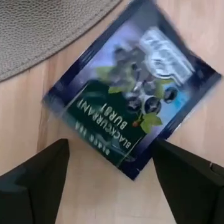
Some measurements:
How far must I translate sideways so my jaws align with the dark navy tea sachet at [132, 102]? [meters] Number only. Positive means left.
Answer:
-0.010
